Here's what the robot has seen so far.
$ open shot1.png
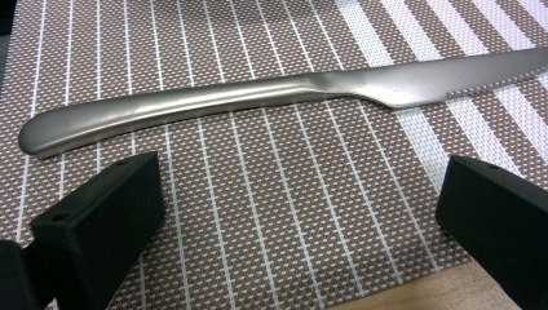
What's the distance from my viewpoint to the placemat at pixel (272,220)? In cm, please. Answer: 9.5 centimeters.
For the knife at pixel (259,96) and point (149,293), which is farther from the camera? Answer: The knife at pixel (259,96).
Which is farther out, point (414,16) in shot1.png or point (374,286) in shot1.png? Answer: Point (414,16) in shot1.png.
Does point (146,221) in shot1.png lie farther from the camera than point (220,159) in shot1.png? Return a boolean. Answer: False
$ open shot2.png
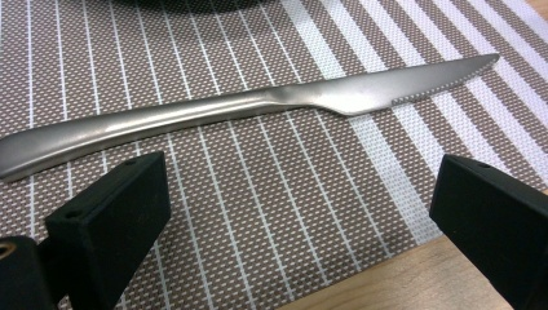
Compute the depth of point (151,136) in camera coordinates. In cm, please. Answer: 11.5 centimeters.
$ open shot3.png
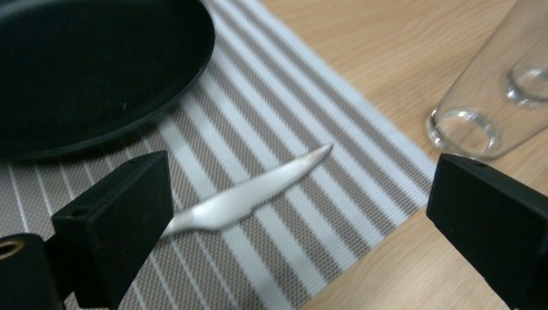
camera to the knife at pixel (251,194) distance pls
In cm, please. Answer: 17.4 centimeters.
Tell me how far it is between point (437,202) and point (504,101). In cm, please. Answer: 11.3 centimeters.
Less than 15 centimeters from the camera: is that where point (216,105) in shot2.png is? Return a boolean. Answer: True
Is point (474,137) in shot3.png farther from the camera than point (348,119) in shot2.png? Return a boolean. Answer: True
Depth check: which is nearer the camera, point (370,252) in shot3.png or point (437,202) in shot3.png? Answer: Point (437,202) in shot3.png.
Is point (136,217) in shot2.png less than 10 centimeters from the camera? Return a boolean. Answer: True
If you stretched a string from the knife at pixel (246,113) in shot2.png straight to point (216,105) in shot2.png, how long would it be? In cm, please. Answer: 1.3 centimeters.
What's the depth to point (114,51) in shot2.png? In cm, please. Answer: 13.5 centimeters.
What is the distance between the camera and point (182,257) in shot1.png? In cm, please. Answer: 9.0 centimeters.
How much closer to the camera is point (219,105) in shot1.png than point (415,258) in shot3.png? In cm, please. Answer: 5.5 centimeters.
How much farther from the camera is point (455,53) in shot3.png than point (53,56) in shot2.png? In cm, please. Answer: 14.3 centimeters.
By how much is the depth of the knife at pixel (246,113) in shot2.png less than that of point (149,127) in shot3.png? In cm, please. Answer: 7.8 centimeters.
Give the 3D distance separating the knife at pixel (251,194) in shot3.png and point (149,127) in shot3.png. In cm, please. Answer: 9.0 centimeters.
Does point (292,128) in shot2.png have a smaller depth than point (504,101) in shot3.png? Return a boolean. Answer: True
